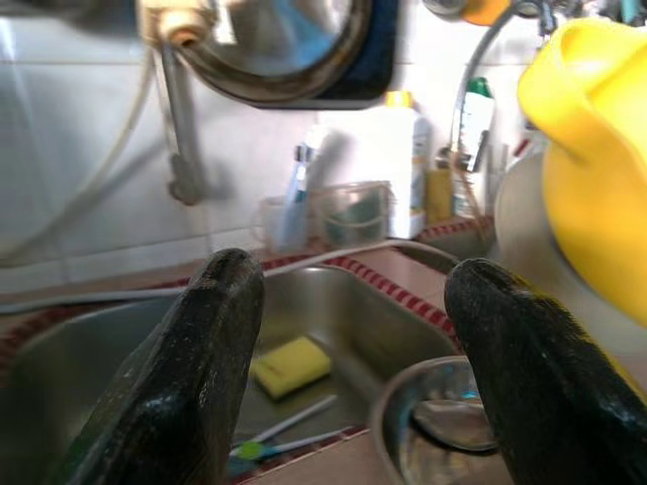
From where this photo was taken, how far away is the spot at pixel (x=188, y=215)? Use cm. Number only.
57.7
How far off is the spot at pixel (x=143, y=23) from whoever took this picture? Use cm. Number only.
35.2
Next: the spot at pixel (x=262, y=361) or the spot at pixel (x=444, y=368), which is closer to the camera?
spot at pixel (x=444, y=368)
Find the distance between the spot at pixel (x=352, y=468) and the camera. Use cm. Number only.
24.2
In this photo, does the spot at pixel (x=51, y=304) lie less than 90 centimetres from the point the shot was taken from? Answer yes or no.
yes
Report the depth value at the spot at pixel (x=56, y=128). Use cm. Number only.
48.1
